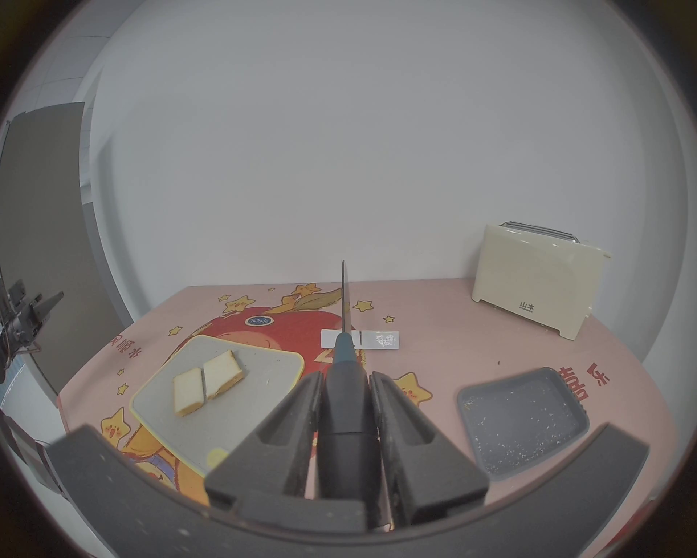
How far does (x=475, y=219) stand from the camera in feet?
1.258

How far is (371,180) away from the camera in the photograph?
38.3 centimetres

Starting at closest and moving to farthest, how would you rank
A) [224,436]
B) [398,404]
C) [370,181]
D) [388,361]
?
[398,404] < [224,436] < [388,361] < [370,181]

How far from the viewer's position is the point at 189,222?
18.68 inches

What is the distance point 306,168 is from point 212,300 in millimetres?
427

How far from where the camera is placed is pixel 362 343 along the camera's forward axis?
261 millimetres

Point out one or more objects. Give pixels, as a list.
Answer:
- cream toaster [536,280]
- plate [508,428]

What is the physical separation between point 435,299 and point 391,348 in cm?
17.5

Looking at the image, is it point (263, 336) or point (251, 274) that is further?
point (251, 274)

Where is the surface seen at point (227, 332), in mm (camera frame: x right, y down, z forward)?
(-235, 105, 324)

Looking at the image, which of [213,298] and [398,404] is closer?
[398,404]

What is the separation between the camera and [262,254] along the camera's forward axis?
0.485m

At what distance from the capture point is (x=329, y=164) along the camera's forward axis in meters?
0.380

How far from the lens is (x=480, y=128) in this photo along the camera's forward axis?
298 millimetres

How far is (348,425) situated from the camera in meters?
0.062

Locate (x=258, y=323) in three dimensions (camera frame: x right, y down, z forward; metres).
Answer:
(-0.174, 0.088, 0.348)

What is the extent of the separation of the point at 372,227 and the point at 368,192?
0.263 feet

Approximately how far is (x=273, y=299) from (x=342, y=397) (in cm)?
40.3
